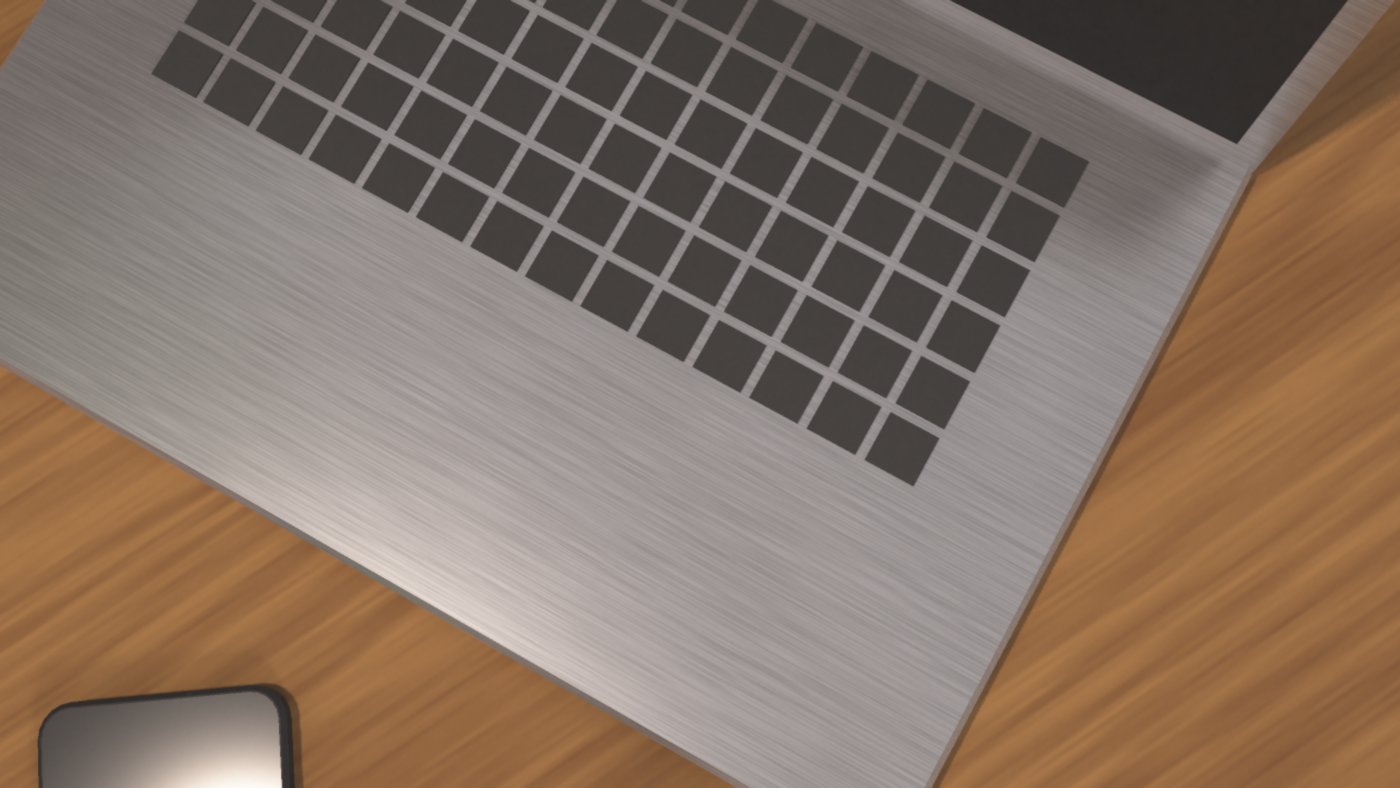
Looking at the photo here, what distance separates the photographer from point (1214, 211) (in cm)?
50.5

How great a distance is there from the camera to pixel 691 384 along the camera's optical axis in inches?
19.73

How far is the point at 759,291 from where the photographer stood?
505 mm

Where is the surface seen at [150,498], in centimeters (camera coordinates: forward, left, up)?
(51.3, 16.5, -3.1)

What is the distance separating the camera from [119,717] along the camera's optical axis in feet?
1.62

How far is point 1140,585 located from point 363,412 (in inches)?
9.15

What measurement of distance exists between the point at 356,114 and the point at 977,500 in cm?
21.9

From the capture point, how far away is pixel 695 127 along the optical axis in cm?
51.5

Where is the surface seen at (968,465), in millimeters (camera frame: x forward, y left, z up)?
(494, -77, -21)

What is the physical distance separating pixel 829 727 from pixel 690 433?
0.09 meters

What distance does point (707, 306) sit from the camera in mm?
505

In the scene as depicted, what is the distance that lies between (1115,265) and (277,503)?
255 millimetres

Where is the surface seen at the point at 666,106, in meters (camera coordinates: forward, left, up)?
(0.516, 0.010, 0.087)

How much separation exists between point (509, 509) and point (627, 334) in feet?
0.20

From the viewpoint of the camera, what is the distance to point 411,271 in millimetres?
510

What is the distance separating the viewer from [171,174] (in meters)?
0.52

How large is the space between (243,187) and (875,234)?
0.19m

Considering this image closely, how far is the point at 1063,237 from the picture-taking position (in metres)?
0.51
